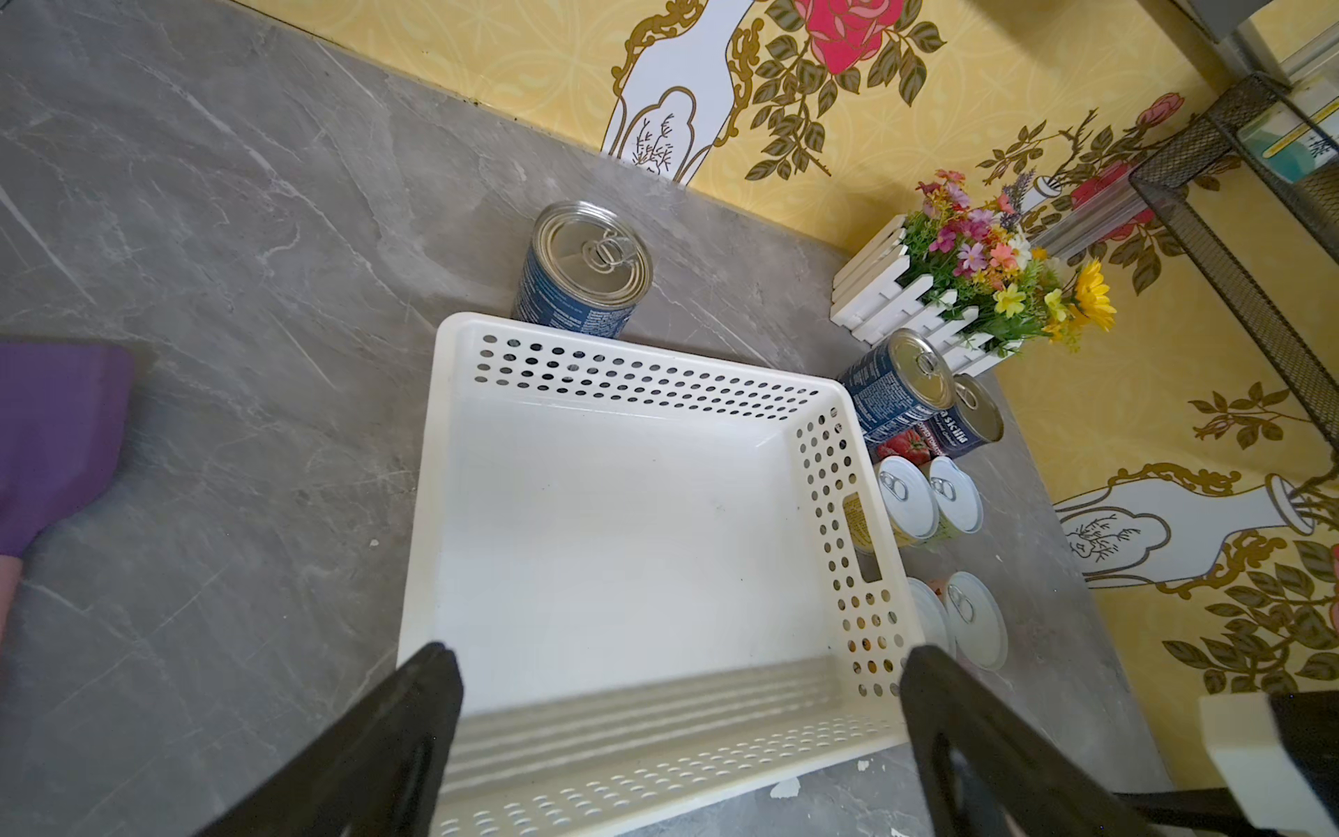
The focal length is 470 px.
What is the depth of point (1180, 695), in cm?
59.5
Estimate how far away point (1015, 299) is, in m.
0.511
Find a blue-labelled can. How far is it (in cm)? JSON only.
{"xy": [588, 259], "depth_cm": 31.5}
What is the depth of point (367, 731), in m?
0.071
